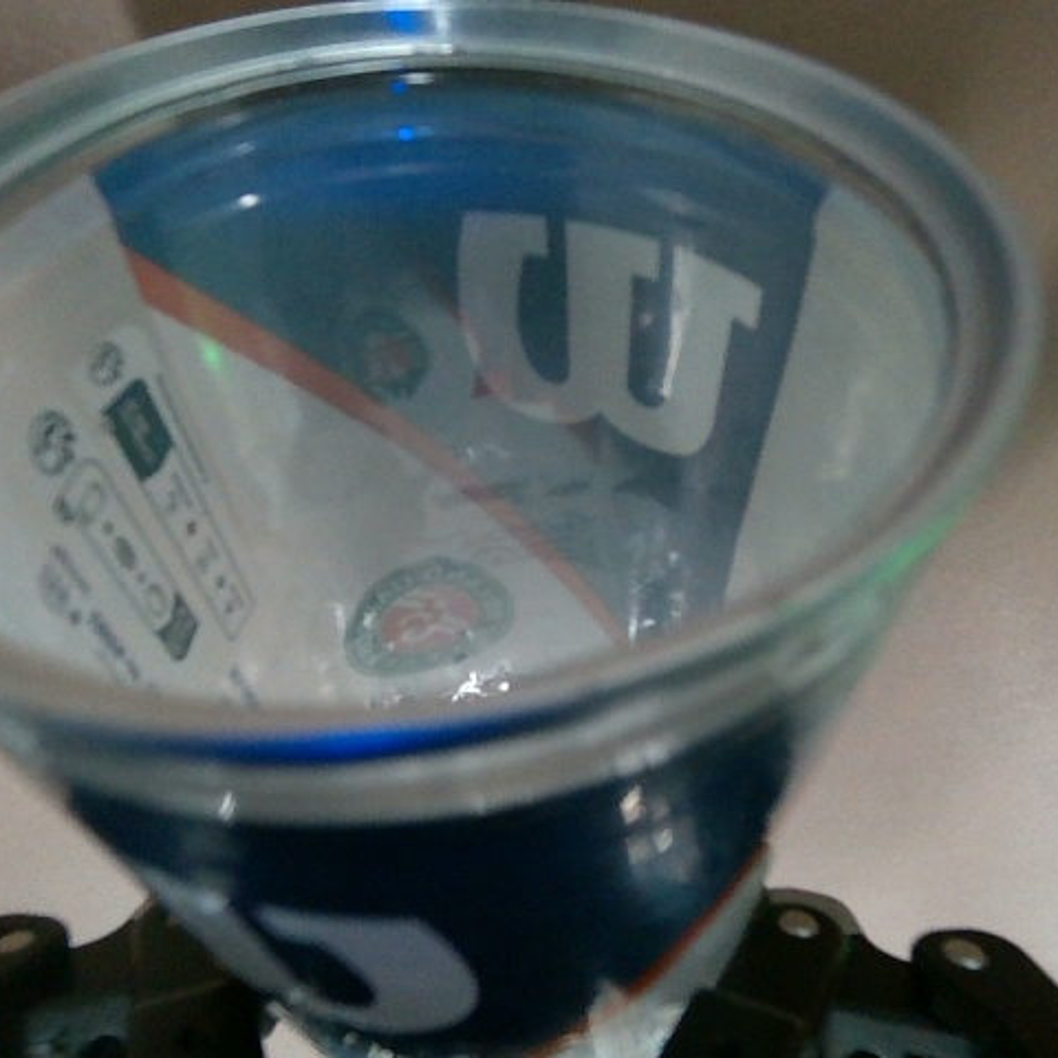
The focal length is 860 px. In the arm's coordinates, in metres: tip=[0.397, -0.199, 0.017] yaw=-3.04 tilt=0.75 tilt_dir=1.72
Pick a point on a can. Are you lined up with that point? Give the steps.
Can: pixel (422, 428)
Spot straight below the gripper: (509, 724)
Gap right in the image ≈ -0.010 m
Gap up in the image ≈ 0.073 m
Image right, in the arm's axes = (cos(yaw), sin(yaw)) = (cos(-3.04), sin(-3.04)) = (-0.995, -0.101)
Image up, in the arm's axes = (-sin(yaw), cos(yaw)) = (0.101, -0.995)
Move = gap right * image right + gap up * image up = -0.010 * (-0.995, -0.101) + 0.073 * (0.101, -0.995) = (0.017, -0.072) m
Goal = tip + move = (0.397, -0.199) + (0.017, -0.072) = (0.414, -0.271) m
Distance to move = sqrt(0.017^2 + (-0.072)^2) = 0.074 m
Lined up (within 0.02 m)? 0.074 >= 0.02, so no
